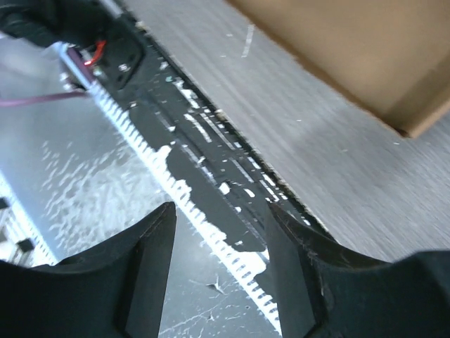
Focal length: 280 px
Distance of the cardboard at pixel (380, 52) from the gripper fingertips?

About 0.217 m.

